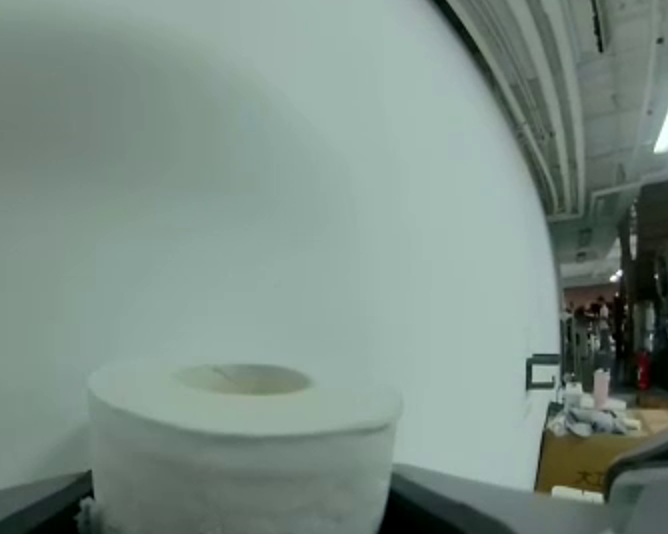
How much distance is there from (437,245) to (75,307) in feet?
1.118

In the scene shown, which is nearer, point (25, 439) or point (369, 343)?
point (25, 439)

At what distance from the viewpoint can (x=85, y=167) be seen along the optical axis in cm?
10.4

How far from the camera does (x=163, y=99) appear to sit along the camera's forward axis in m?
0.141

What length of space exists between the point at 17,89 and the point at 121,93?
0.053 m

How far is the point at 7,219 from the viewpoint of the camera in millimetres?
75

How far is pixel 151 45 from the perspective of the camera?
14.3 centimetres

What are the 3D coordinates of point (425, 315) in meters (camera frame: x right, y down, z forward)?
(0.088, 0.044, 0.299)

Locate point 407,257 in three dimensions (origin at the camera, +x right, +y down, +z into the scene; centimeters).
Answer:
(6.7, -1.0, 29.5)

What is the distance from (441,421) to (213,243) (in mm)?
284

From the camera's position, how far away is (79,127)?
0.104m

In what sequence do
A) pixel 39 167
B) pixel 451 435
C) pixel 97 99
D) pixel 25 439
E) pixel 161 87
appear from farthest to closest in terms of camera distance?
pixel 451 435, pixel 161 87, pixel 97 99, pixel 39 167, pixel 25 439

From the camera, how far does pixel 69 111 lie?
0.102 meters

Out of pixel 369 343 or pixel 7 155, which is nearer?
pixel 7 155

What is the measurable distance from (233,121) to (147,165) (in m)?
0.066

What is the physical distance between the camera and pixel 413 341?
0.901 feet

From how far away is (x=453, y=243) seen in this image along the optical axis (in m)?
0.390

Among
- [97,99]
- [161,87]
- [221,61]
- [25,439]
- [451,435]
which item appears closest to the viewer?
[25,439]

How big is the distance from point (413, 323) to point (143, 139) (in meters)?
0.251

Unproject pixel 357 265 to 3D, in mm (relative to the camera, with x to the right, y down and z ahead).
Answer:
(17, -2, 232)

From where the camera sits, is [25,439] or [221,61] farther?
[221,61]

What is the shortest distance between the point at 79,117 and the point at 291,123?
0.139 m

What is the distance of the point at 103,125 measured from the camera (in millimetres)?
113
